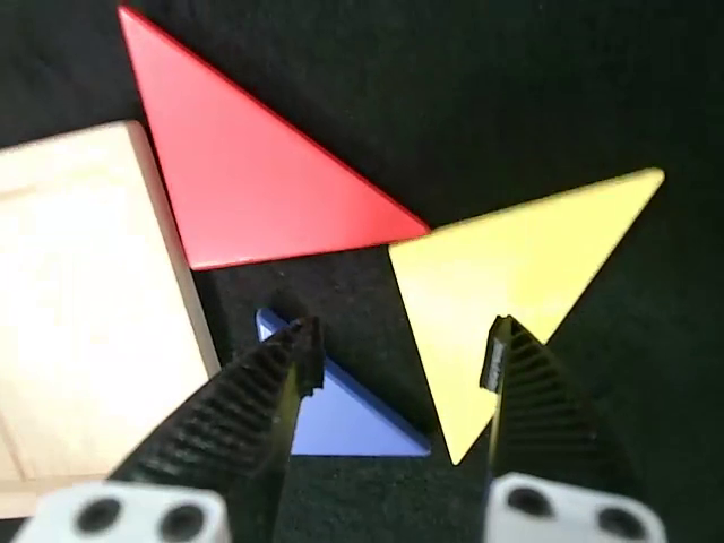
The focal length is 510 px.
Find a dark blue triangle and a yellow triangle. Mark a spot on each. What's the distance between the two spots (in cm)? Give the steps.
Dark blue triangle: at (353, 417), depth ~ 15.7 cm
Yellow triangle: at (509, 273), depth ~ 14.5 cm
Gap in the image plane ~ 6.2 cm
Depth gap = 15.7 - 14.5 = 1.2 cm
Total distance = sqrt(gap in the image plane**2 + depth gap**2) = sqrt(6.2**2 + 1.2**2) = 6.3 cm
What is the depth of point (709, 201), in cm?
13.3
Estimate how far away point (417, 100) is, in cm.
13.5
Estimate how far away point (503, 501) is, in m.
0.08
